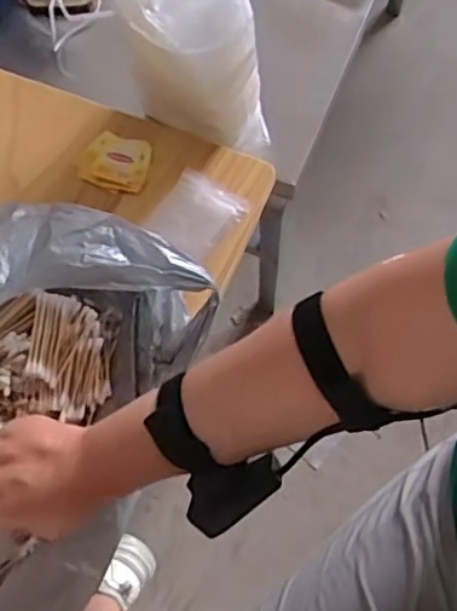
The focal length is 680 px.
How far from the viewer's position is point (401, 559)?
510mm

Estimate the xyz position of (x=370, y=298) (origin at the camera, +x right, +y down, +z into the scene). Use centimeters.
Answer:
(8.1, -0.4, 38.3)

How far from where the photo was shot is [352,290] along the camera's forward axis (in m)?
0.390

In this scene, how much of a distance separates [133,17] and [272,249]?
0.501 m

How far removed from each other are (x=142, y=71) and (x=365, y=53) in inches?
34.98

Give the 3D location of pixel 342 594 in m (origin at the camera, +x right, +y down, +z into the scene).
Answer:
(0.089, 0.224, 0.516)

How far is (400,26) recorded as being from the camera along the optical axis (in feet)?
4.795

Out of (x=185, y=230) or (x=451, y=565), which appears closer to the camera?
(x=451, y=565)

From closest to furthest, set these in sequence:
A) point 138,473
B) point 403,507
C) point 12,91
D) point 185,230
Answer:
point 138,473, point 403,507, point 185,230, point 12,91

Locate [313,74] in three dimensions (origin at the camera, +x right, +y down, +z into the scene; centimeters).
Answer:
(10.5, -28.3, 83.3)

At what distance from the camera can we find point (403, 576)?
1.653 feet

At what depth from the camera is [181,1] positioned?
22.60 inches

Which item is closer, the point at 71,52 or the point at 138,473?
the point at 138,473

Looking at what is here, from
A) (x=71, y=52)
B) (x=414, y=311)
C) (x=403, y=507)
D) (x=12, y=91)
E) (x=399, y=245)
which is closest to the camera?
(x=414, y=311)

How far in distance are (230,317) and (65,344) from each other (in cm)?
62.4

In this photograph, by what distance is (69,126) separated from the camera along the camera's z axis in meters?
0.753

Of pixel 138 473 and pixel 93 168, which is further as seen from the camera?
pixel 93 168

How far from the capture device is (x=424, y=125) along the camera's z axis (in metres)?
1.397

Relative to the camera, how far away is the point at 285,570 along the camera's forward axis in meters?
1.078

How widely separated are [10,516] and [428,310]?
0.333 metres

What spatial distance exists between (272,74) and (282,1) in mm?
130

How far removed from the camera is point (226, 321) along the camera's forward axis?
119.6cm

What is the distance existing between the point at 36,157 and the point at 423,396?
1.724ft
